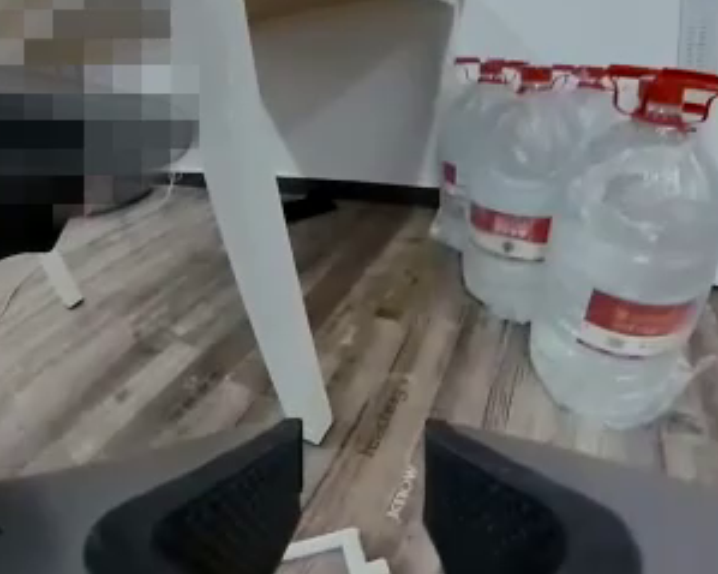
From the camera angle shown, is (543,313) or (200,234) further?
(200,234)

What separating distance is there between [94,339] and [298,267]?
553 millimetres

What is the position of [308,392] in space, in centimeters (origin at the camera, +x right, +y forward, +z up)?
(-7.0, 50.0, -14.8)

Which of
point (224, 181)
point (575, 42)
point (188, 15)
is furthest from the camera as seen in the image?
point (575, 42)

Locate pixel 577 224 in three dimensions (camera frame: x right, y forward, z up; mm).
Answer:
(275, 407, 74)

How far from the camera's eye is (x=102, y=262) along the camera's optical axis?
3.587 ft

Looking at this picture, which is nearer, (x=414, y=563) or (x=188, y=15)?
(x=188, y=15)

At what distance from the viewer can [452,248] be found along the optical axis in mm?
1006

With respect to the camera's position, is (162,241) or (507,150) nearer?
(507,150)

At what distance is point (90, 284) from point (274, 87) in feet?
3.037

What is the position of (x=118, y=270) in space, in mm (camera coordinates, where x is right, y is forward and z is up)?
(-769, 1045, 40)

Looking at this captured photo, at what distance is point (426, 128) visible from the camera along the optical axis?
1.074 meters

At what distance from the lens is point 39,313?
0.871 m

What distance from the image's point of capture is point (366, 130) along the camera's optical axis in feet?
3.818

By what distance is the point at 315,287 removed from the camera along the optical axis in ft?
2.976

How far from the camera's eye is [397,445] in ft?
1.778

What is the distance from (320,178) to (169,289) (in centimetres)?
69.4

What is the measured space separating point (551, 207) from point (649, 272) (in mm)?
257

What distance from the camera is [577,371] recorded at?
1.645ft

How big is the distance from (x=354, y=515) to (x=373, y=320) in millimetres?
405

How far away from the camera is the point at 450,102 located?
87.1 cm

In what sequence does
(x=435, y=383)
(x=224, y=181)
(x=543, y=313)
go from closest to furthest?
(x=224, y=181), (x=543, y=313), (x=435, y=383)

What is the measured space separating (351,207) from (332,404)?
83.4cm
